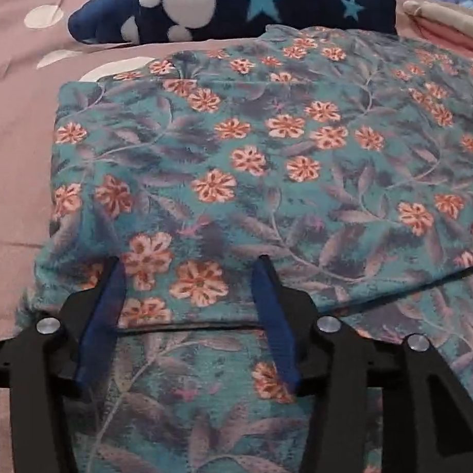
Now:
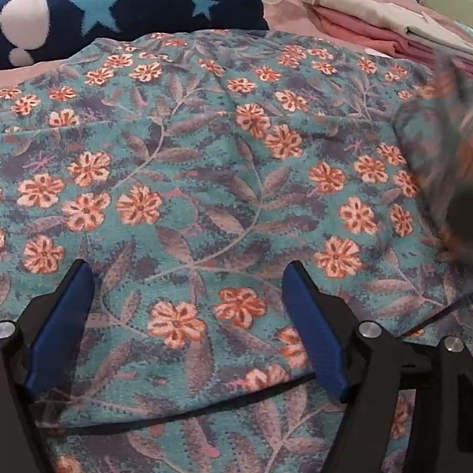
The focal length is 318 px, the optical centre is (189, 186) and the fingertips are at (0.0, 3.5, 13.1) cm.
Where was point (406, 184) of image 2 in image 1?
out of view
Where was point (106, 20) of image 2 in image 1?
[270, 11]
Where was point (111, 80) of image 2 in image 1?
[307, 56]
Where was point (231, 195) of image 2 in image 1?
[424, 139]
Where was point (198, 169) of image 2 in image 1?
[399, 122]
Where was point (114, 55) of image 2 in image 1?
[298, 38]
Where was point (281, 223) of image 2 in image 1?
[454, 163]
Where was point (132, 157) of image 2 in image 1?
[354, 108]
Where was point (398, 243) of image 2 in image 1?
out of view
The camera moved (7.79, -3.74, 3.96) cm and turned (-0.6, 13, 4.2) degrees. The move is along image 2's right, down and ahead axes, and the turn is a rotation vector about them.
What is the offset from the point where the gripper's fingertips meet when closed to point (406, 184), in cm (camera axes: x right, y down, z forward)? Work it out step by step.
In image 1: out of view, so can't triangulate
Depth by eye ~ 13.9 cm
Right of the camera ~ 11.4 cm
Down from the camera ~ -0.1 cm
Offset = (right, down, depth) - fingertips = (11.4, -0.1, 13.9) - (0.0, 3.5, 13.1) = (11.4, -3.6, 0.8) cm
Between the fingers? no
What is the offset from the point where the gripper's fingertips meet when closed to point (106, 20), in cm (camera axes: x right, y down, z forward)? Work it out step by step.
In image 1: (270, 11)
Lens distortion: too large to triangulate
Depth by eye ~ 25.1 cm
Right of the camera ~ -7.4 cm
Down from the camera ~ -14.9 cm
Offset = (right, down, depth) - fingertips = (-7.4, -14.9, 25.1) - (0.0, 3.5, 13.1) = (-7.4, -18.4, 12.0) cm
Between the fingers? no
